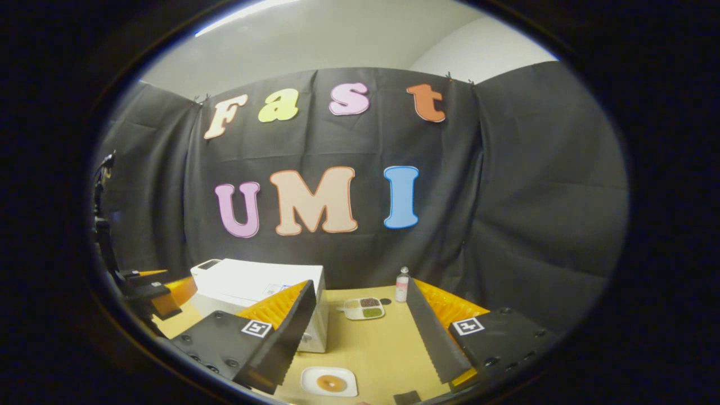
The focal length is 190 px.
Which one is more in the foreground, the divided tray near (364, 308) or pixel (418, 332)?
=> pixel (418, 332)
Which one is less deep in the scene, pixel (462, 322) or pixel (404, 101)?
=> pixel (462, 322)
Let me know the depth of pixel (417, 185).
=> 76.5 cm
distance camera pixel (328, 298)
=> 71.1 cm
